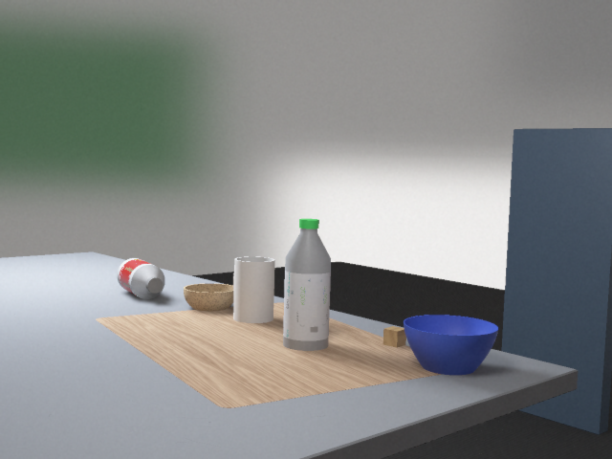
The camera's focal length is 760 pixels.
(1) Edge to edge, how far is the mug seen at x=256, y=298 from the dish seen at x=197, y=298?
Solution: 0.008 meters.
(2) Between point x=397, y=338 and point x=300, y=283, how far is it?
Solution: 0.176 meters.
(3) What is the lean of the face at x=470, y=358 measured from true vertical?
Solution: 28°.
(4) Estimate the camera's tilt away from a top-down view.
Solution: 85°.
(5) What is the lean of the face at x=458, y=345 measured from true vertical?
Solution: 17°.
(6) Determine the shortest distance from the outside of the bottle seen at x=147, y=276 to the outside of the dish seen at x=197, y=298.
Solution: 0.052 meters.
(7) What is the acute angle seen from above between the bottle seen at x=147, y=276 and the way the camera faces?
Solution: 30°.
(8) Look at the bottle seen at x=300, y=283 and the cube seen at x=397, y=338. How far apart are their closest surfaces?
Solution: 0.087 meters.
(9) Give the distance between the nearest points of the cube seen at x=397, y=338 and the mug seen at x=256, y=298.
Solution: 0.231 meters.
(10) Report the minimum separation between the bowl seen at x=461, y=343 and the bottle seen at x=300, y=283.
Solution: 0.126 meters.
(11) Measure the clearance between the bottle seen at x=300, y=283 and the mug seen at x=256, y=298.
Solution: 0.129 meters.
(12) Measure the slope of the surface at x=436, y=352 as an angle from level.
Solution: 66°.
